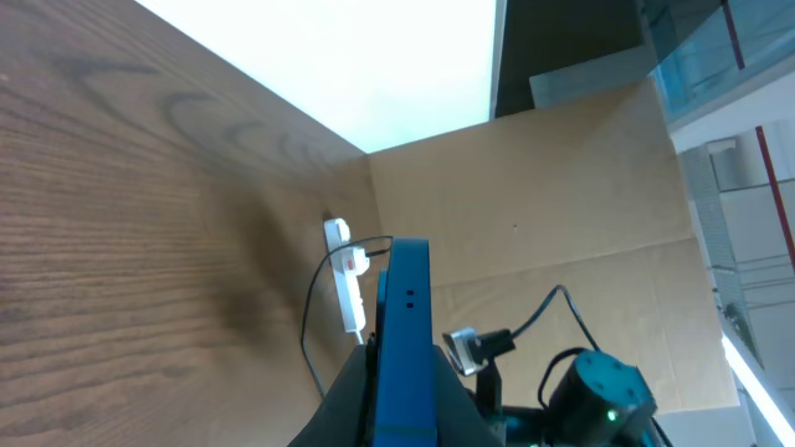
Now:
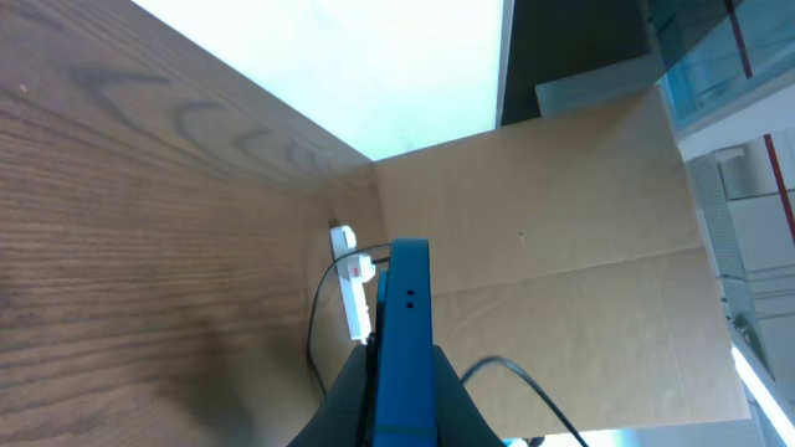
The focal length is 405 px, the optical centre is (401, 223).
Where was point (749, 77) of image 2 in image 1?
[742, 68]
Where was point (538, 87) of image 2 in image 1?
[532, 79]
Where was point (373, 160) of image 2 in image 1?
[366, 153]
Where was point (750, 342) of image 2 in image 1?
[740, 331]
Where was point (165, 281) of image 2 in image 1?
[156, 274]
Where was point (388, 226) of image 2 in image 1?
[382, 219]
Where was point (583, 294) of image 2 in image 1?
[576, 286]
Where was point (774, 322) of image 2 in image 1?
[763, 311]
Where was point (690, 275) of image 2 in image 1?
[681, 265]
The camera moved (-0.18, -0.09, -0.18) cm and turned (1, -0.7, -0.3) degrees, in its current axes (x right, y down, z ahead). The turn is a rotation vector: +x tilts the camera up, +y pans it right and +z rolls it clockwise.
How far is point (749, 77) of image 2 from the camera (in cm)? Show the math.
In image 1: (742, 68)
Lens distortion: small
Without the rotation = (742, 68) rotated by (-1, 0.7, 0.3) degrees = (749, 76)
Parallax in y = 76 - 77 = -1 px, too small to triangulate
Depth ≈ 251.7 cm
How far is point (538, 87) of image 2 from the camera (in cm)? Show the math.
In image 1: (532, 79)
Lens distortion: small
Without the rotation = (532, 79) rotated by (-1, 0.7, 0.3) degrees = (537, 87)
Parallax in x = 537 - 538 = -1 px, too small to triangulate
Depth ≈ 115.3 cm
